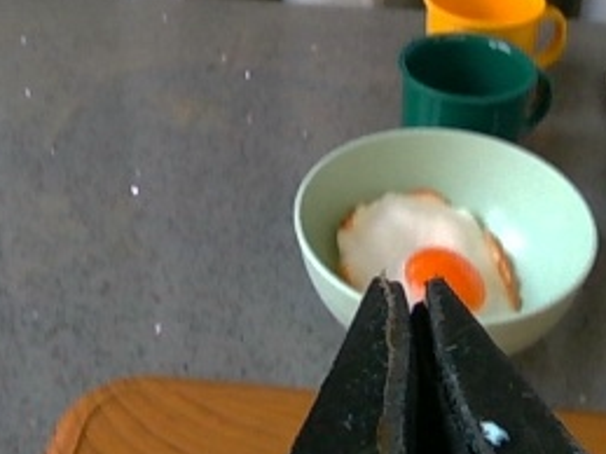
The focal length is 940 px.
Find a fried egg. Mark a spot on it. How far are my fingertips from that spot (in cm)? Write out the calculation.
Where the fingertips would meet: at (400, 308), depth: about 10.2 cm
Fried egg: at (405, 237), depth: about 43.9 cm
Ahead = object depth - fingertip depth = 43.9 - 10.2 = 33.7 cm
Right of the fingertips: about 3.2 cm
Down from the fingertips: about 3.8 cm
Total distance = sqrt(ahead^2 + right^2 + down^2) = sqrt(33.7^2 + 3.2^2 + 3.8^2) = 34.1 cm
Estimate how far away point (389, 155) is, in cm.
46.3
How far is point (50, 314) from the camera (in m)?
0.43
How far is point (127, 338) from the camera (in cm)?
42.0
